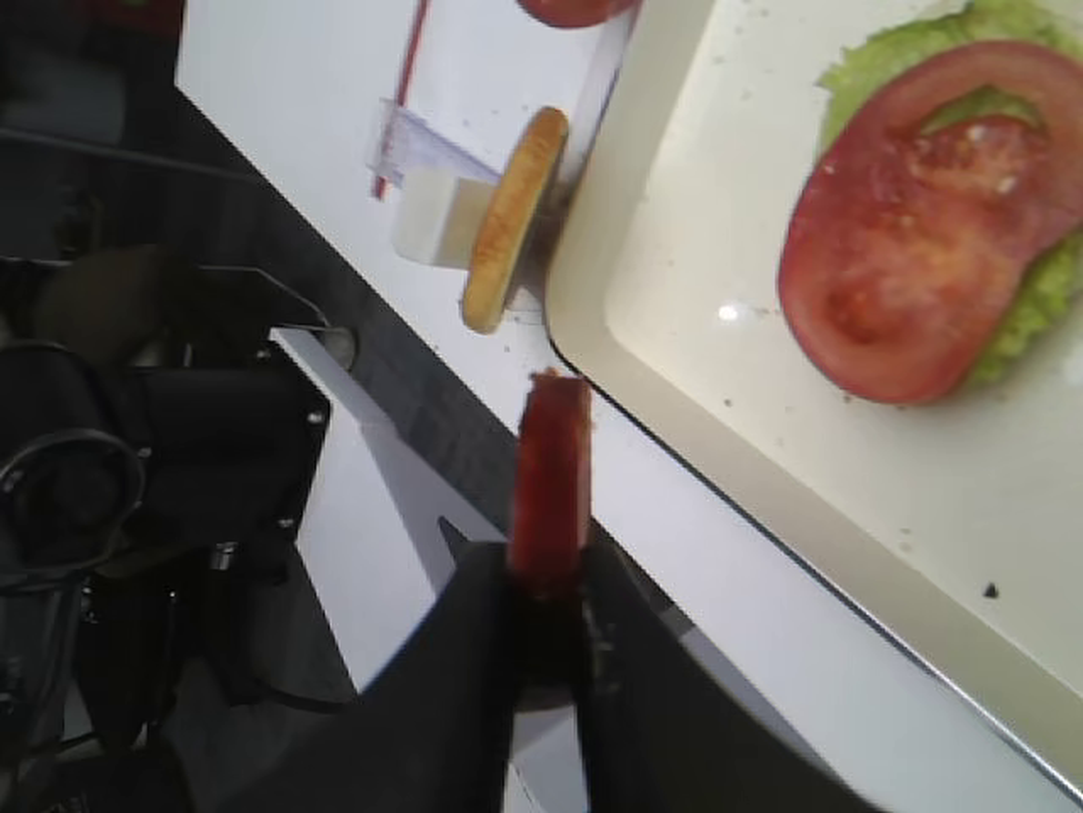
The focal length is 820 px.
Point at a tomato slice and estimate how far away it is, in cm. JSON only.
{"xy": [919, 229], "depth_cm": 20.5}
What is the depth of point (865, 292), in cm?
21.6
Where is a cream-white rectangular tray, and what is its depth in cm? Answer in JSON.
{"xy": [923, 507], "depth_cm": 23.4}
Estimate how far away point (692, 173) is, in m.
0.296
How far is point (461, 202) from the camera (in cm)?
33.4
